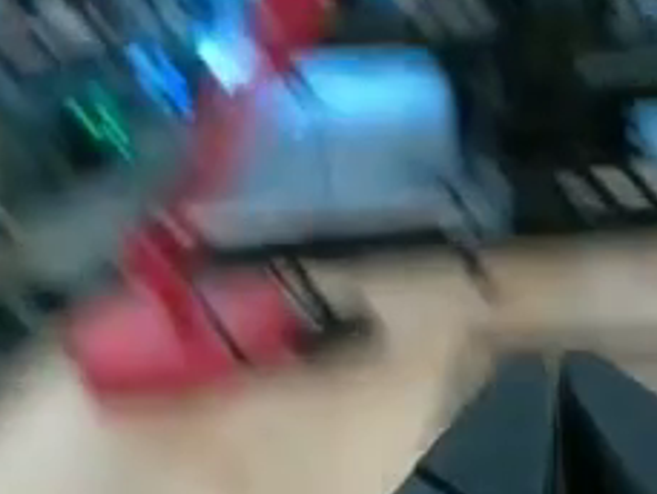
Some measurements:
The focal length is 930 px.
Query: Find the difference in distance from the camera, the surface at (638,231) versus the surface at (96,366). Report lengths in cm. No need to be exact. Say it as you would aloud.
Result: eleven centimetres
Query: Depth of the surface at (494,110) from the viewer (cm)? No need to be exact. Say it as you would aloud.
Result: seventy-three centimetres
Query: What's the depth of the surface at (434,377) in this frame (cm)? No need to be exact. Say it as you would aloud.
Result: fifty-five centimetres
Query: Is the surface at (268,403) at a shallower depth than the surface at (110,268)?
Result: yes
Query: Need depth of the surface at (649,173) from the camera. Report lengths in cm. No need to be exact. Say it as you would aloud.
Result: seventy-five centimetres
